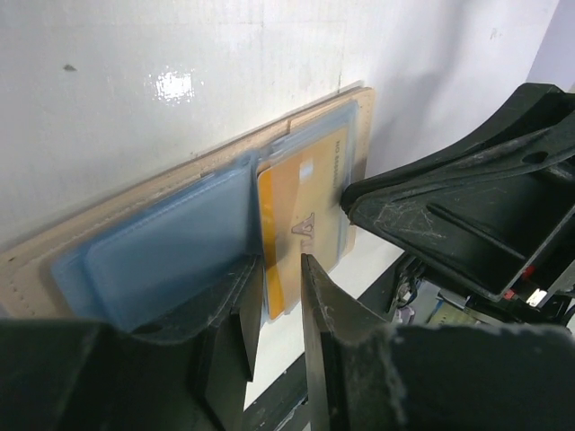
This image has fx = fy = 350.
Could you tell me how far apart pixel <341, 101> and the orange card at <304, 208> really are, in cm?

5.0

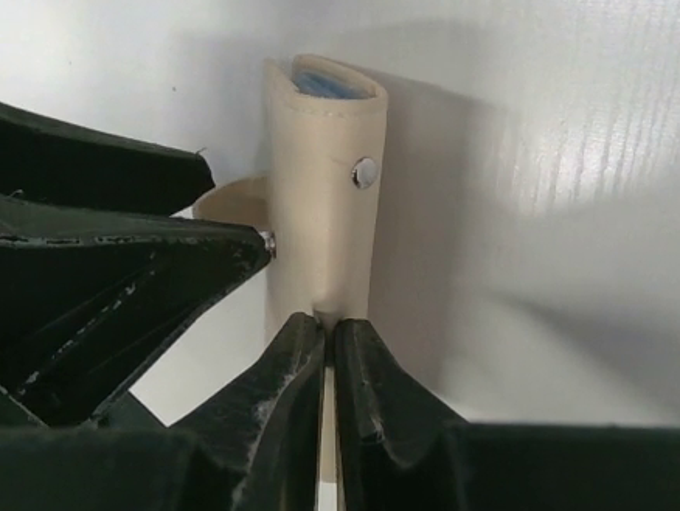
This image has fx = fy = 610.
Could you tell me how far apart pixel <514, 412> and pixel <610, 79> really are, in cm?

9.5

